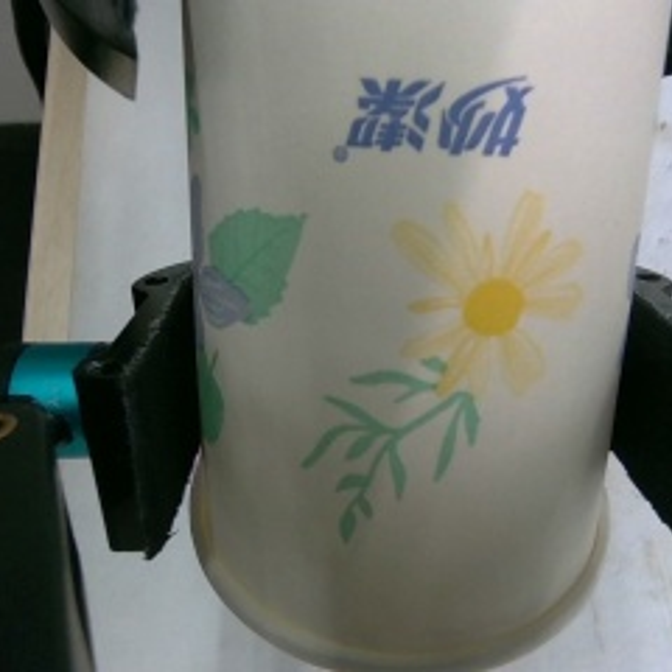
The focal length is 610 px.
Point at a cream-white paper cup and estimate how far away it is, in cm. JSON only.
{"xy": [424, 133], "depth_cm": 6.4}
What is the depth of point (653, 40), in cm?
6.9
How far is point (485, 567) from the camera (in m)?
0.080
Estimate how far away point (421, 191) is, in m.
0.066
